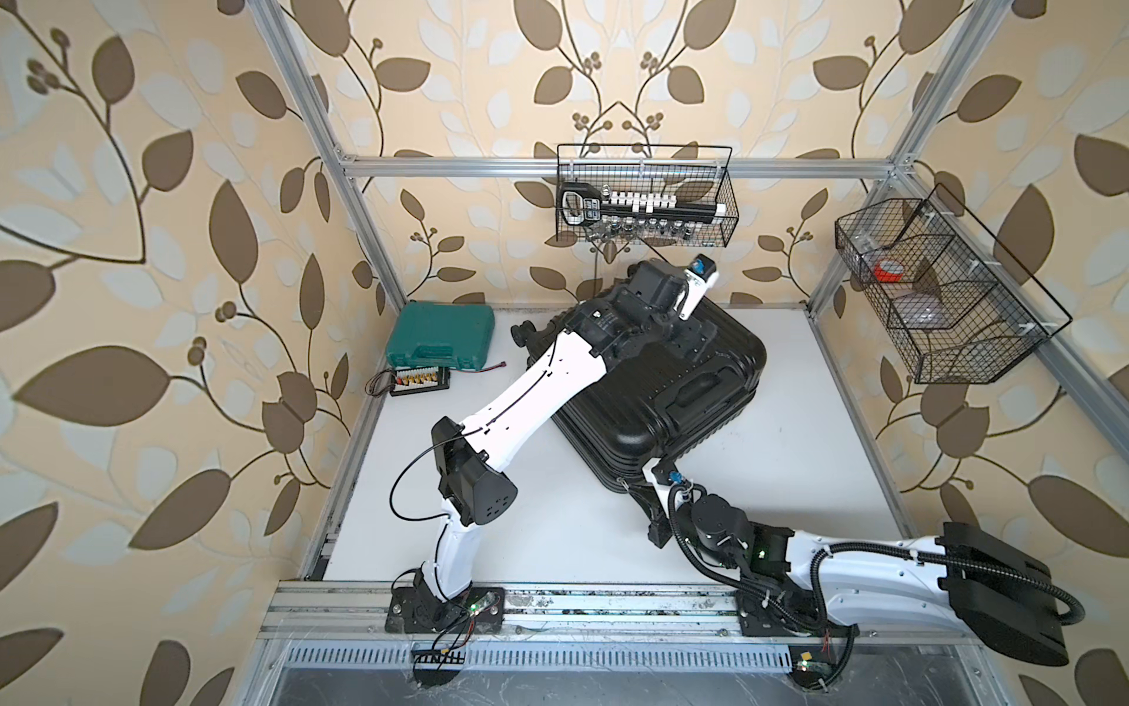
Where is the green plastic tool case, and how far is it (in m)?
(414, 339), 1.078 m
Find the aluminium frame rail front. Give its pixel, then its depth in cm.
(297, 613), 76.6 cm
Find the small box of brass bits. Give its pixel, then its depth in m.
(413, 379), 1.057 m
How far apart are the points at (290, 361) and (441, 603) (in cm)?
52.6
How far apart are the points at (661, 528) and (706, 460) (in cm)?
28.4
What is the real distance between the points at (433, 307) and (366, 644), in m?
0.76
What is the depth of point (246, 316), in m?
0.71
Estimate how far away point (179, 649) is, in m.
0.60
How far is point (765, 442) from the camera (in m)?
0.96
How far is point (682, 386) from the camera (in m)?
0.81
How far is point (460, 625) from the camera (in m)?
0.74
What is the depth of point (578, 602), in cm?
77.1
